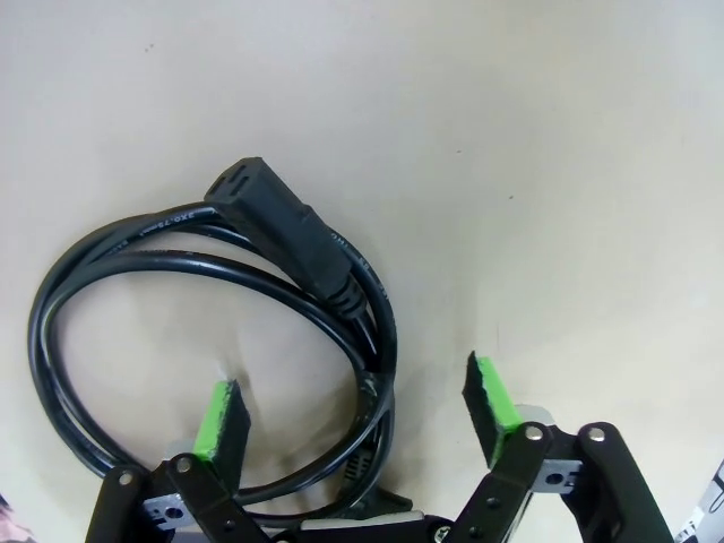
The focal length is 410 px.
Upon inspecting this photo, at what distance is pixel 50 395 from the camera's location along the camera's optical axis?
141 mm

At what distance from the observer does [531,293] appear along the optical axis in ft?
0.51

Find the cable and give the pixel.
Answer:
(220, 267)

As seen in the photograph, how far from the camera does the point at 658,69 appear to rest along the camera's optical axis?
0.12m

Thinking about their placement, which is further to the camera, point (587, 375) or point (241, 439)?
point (587, 375)

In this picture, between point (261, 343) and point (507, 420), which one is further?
point (261, 343)

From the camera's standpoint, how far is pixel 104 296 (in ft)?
0.45

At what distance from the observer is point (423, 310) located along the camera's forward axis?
15.2 cm

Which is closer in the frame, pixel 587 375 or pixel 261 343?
pixel 261 343

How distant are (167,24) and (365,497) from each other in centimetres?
20.2

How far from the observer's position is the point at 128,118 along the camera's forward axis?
4.54 inches

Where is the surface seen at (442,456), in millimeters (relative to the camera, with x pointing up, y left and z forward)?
(-86, -38, 183)

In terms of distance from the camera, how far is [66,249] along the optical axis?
0.422ft

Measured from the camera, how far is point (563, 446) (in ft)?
0.31

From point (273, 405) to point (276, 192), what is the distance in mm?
99

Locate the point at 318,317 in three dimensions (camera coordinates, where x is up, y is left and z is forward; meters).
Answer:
(-0.013, 0.014, 0.130)

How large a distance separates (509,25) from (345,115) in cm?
6.6

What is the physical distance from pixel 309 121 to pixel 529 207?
0.08 metres
